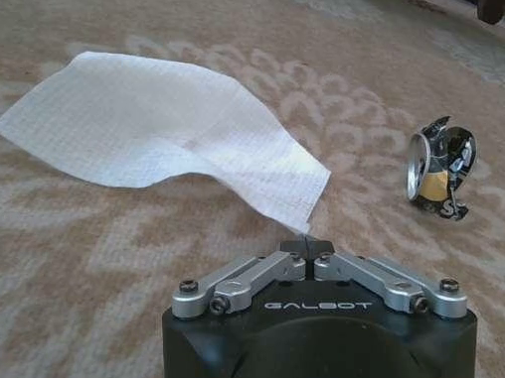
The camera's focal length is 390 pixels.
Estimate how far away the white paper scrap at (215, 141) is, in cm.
24.2
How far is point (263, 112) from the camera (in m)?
0.300
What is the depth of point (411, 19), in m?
0.934
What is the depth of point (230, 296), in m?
0.123
